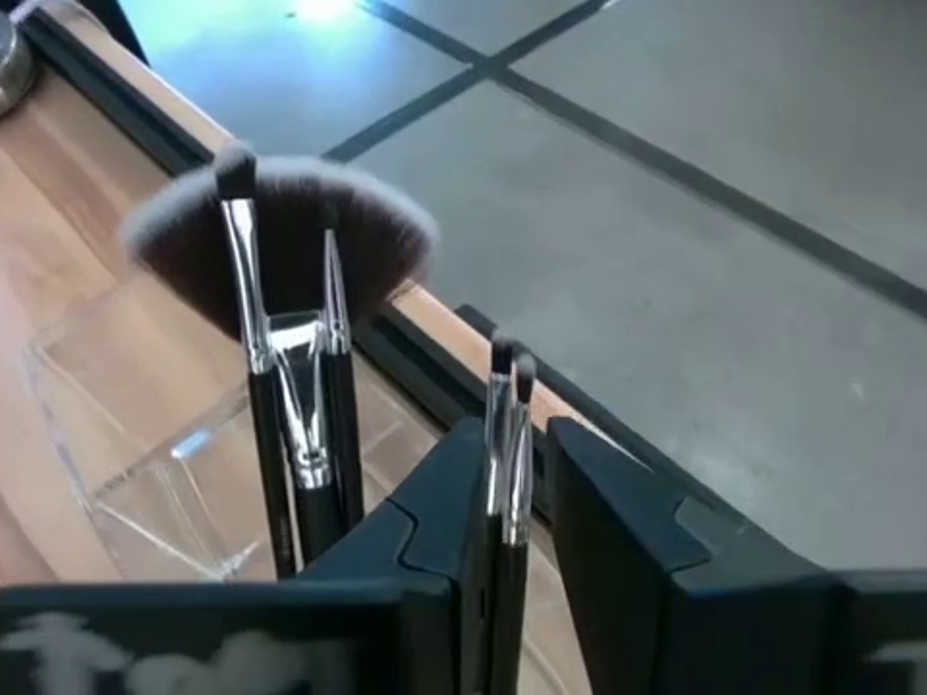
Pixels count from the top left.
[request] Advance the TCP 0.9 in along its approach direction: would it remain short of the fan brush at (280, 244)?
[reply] yep
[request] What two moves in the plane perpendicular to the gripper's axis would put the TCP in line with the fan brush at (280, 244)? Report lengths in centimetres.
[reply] left: 5.4 cm; up: 2.6 cm
